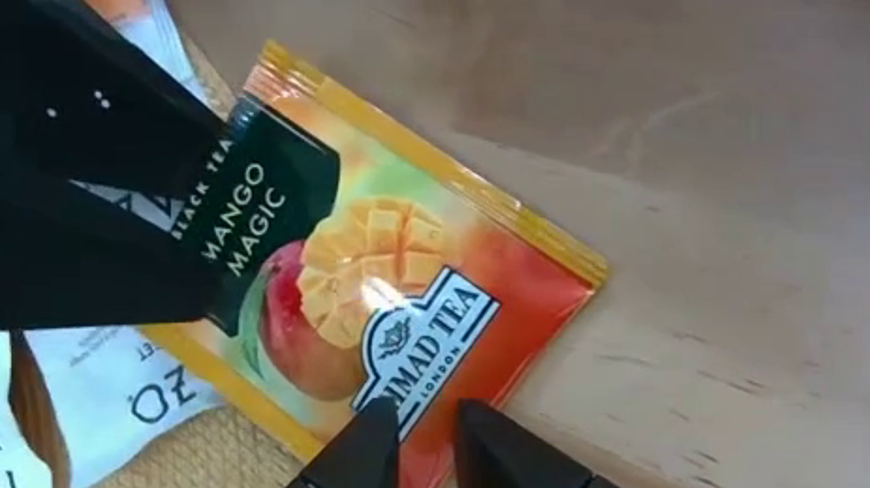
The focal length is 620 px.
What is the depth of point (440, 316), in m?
0.112
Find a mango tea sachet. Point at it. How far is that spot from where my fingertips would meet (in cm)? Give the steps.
Where the fingertips would meet: at (435, 433), depth ~ 10.9 cm
Mango tea sachet: at (382, 331), depth ~ 11.5 cm
Forward = object depth - fingertip depth = 11.5 - 10.9 = 0.6 cm
Right of the fingertips ~ -0.9 cm
Down from the fingertips ~ -1.8 cm
Total distance = sqrt(forward**2 + right**2 + down**2) = sqrt(0.6**2 + (-0.9)**2 + (-1.8)**2) = 2.1 cm
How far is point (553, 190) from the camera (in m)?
0.108
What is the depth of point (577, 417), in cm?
10.5
